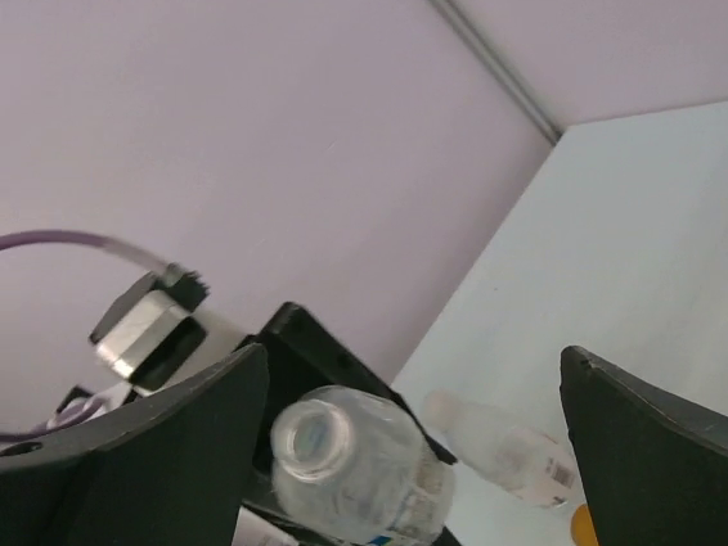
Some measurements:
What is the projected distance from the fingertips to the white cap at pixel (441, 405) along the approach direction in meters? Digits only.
0.116
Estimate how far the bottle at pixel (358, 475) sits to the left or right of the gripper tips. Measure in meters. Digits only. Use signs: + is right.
-0.023
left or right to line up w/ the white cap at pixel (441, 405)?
right
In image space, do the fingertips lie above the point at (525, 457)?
yes
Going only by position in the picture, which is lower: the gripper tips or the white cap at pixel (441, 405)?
the white cap at pixel (441, 405)
